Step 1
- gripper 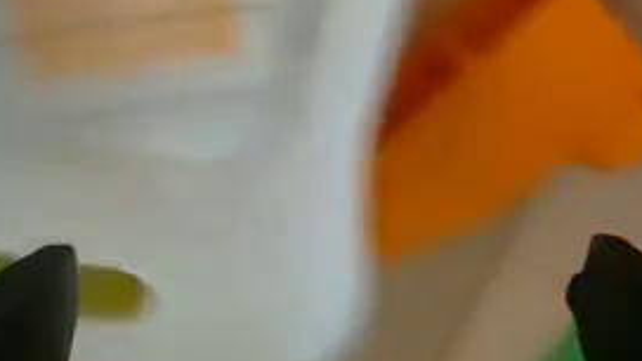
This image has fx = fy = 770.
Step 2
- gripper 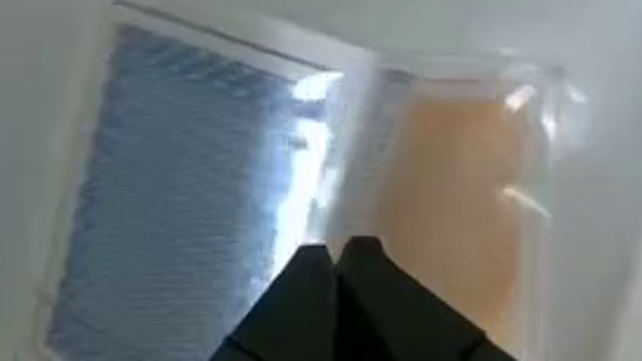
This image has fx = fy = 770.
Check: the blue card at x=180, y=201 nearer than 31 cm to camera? yep
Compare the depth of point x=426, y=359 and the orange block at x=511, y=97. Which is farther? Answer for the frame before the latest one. point x=426, y=359
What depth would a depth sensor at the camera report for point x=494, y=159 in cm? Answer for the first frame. around 20.0 cm
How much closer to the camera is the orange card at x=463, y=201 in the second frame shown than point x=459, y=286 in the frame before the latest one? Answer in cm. 7.8 cm
